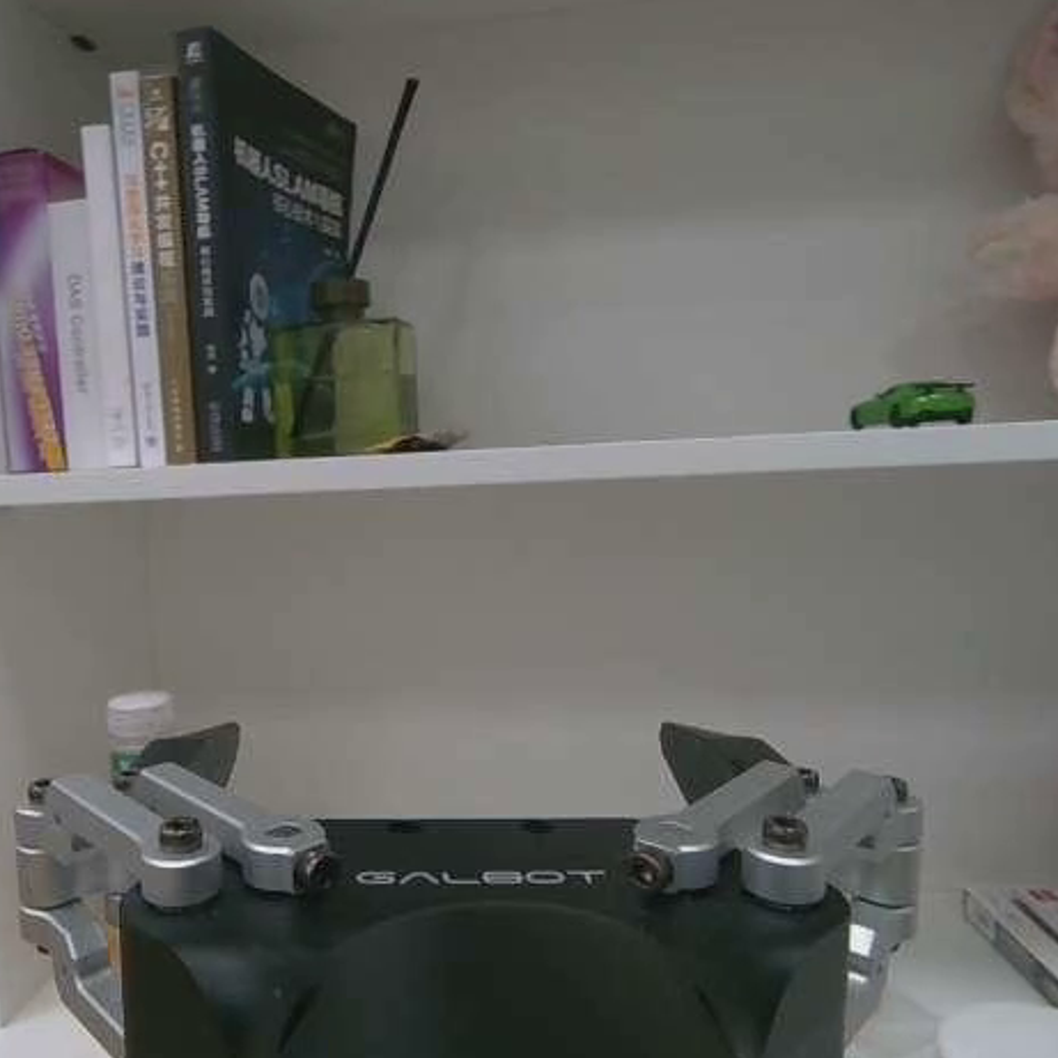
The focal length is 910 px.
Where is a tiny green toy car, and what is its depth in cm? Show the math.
Location: (909, 405)
Edge pixels: (854, 406), (973, 401)
Apparent size = √((973 - 854)² + (406 - 401)²) = 119 px
True size ≈ 6.2 cm
Depth = focal length · true size / apparent size = 910 · 6.2 / 119 = 47.4 cm
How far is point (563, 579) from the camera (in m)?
0.706
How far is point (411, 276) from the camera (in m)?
0.707
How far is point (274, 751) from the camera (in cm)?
76.6
